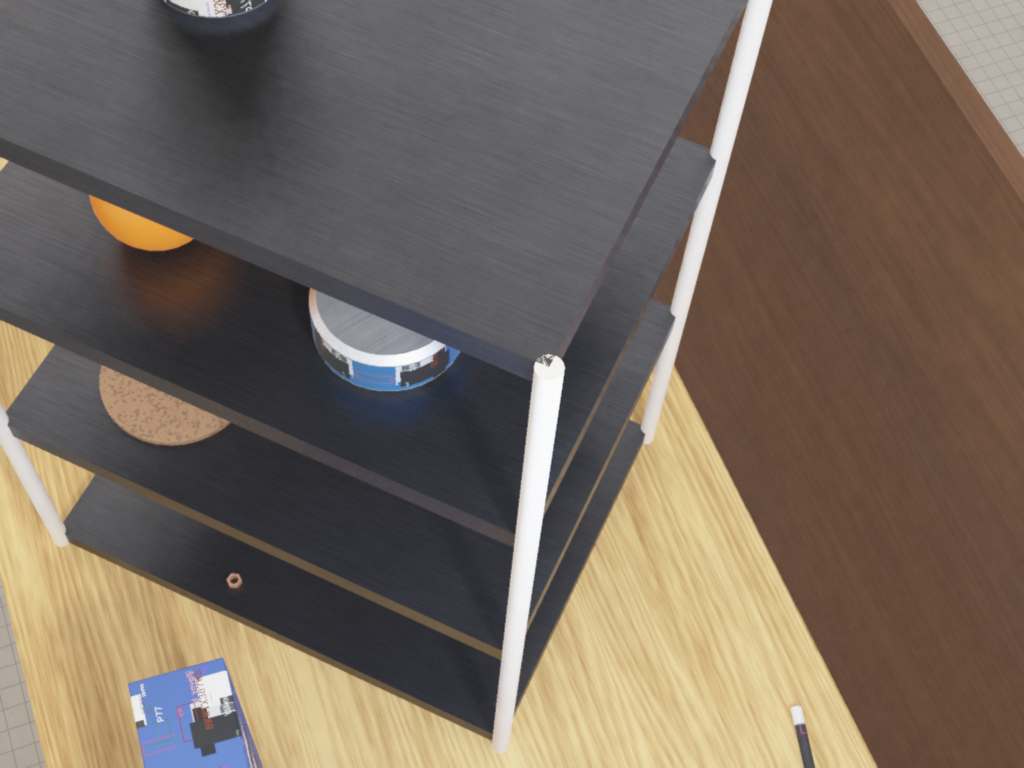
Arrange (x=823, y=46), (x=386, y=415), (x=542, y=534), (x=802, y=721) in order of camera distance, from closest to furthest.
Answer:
(x=386, y=415)
(x=542, y=534)
(x=802, y=721)
(x=823, y=46)

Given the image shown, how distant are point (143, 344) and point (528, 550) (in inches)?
9.50

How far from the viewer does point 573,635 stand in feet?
3.753

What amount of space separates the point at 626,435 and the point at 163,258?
0.473m

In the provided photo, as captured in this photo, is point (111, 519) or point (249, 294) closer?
point (249, 294)

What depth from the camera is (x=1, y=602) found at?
211.4 centimetres

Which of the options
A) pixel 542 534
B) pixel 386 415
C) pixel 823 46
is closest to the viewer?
pixel 386 415

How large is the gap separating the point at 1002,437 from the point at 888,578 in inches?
12.02

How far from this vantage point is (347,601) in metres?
1.132

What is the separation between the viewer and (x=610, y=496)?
1184mm

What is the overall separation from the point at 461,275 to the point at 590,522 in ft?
1.822

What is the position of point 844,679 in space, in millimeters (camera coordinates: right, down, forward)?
(348, 310, 1581)

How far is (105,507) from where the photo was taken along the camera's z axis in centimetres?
116.1

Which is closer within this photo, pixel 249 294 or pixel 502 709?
pixel 249 294

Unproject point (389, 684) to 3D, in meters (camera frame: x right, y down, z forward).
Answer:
(-0.089, 0.219, 1.101)

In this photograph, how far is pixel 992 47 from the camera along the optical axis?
2.710 m

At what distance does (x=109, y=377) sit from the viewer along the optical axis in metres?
1.011

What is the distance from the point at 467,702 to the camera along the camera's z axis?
1.097 m

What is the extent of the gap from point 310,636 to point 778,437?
0.621 meters

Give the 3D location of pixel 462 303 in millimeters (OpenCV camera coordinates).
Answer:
(-21, -34, 638)

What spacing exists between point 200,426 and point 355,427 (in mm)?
226

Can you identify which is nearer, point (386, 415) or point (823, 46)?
point (386, 415)

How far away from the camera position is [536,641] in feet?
3.683
